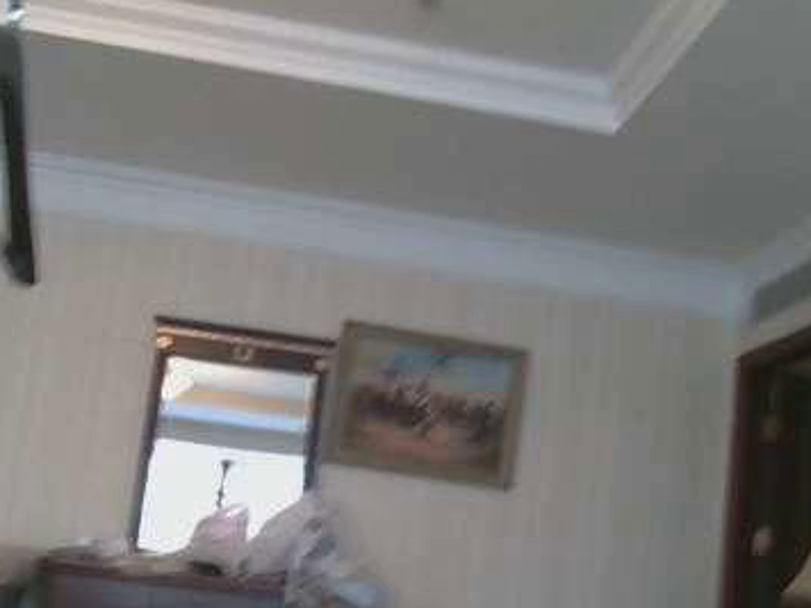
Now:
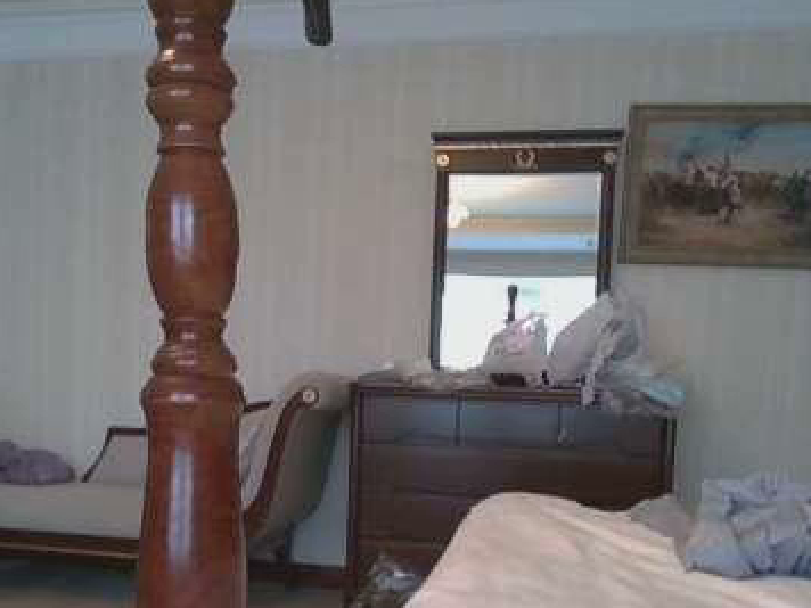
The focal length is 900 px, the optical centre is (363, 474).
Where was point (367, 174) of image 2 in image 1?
[84, 343]
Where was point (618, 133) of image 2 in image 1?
[331, 343]
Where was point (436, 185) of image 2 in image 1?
[153, 366]
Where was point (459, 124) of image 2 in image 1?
[182, 310]
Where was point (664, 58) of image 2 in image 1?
[375, 284]
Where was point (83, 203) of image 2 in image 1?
out of view
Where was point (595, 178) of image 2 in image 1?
[308, 380]
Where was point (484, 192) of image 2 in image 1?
[203, 370]
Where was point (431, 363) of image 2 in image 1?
[129, 542]
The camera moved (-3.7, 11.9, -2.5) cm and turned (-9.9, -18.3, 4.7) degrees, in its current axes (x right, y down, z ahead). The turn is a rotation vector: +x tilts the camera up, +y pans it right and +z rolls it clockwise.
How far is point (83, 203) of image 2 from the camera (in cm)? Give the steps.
Match in image 1: out of view, so can't triangulate
Depth ≈ 400.5 cm
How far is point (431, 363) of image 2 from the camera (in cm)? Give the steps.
Match in image 1: (129, 542)
Lens distortion: small
Corrected for the turn = (129, 542) rotated by (9.9, 18.3, -4.7) degrees = (422, 392)
Disparity in y = 392 − 363 = 29 px
Pixels from centre = 392 − 474 = -82 px
Depth = (focal length × move down − pixels from centre × move ahead) ÷ disparity = (900 × 11.9 − (-82) × (-2.5)) ÷ 29 = (10710 − 205) ÷ 29 = 10505 ÷ 29 = 362.2 cm
